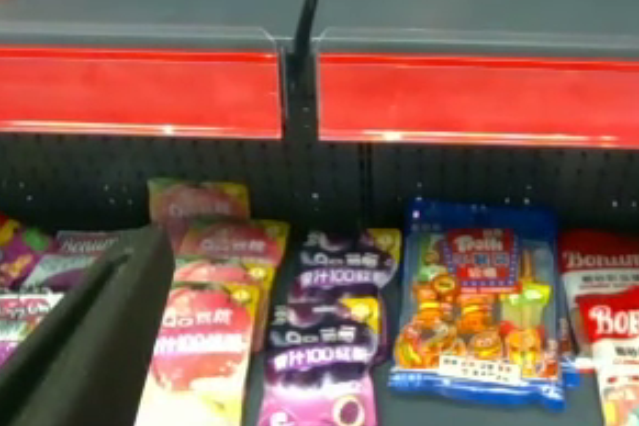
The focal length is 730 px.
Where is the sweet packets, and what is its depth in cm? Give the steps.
Position in the image: (453, 306)
Edge pixels: (404, 297), (562, 309)
Size in pixels = √((562 - 404)² + (309 - 297)²) = 158 px
Actual size ≈ 15.6 cm
Distance = focal length · actual size / size in pixels = 730 · 15.6 / 158 = 72.1 cm
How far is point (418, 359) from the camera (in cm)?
67.1
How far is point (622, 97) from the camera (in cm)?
34.2
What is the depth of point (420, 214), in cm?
78.3
